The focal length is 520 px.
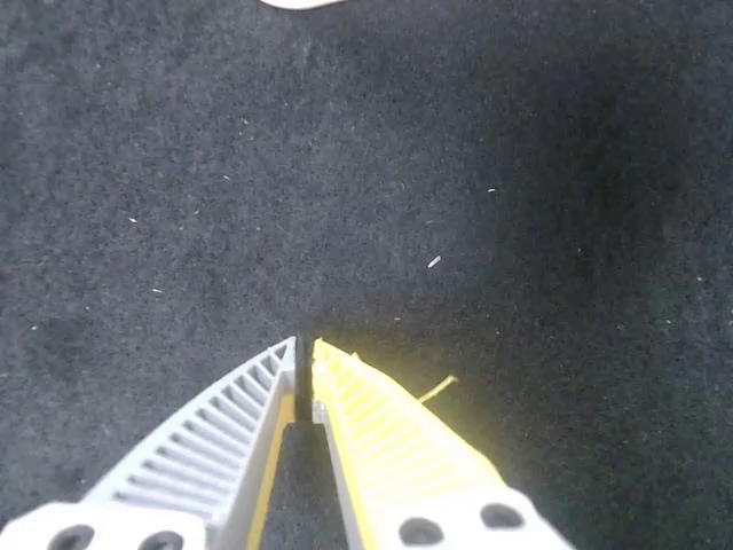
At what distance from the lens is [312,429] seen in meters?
0.134

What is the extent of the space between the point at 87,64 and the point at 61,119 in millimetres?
17

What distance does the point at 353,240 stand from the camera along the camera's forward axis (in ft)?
0.462

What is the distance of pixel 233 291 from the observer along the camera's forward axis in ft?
0.457

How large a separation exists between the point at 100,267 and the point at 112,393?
0.109ft

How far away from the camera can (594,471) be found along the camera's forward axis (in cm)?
13.9

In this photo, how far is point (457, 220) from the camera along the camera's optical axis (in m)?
0.142

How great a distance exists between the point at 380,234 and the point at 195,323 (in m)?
0.055

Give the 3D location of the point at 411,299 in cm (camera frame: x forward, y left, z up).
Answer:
(14.0, -1.6, -0.9)

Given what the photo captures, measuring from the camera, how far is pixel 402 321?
140 millimetres

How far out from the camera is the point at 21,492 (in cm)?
13.5

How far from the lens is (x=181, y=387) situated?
137 millimetres

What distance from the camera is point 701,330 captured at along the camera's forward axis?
143mm

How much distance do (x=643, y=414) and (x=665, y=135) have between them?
77 mm

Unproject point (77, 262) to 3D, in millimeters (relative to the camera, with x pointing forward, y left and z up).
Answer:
(139, 73, 1)

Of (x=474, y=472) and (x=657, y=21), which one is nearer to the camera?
(x=474, y=472)

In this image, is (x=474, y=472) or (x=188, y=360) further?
(x=188, y=360)

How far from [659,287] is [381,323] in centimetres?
7.6

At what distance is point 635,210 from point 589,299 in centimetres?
2.8

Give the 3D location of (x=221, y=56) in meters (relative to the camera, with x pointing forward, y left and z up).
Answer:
(0.143, 0.036, 0.058)

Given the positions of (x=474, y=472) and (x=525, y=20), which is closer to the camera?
(x=474, y=472)
